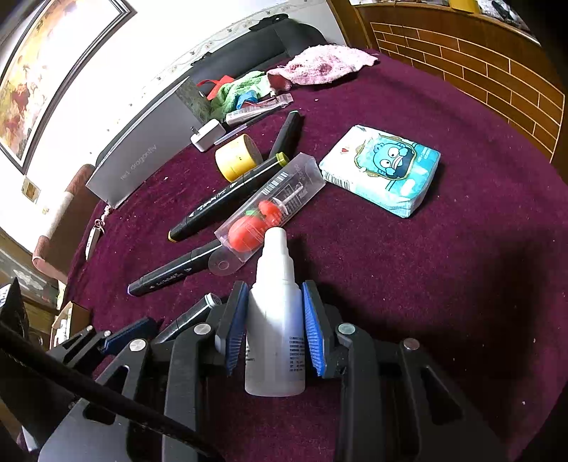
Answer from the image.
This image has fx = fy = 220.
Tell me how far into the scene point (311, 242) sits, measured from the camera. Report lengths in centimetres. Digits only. 14.4
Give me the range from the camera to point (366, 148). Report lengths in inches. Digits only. 5.5
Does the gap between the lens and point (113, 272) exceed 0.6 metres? No
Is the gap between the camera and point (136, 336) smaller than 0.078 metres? No
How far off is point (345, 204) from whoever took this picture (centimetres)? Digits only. 14.6
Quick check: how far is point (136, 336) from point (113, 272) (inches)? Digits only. 6.9
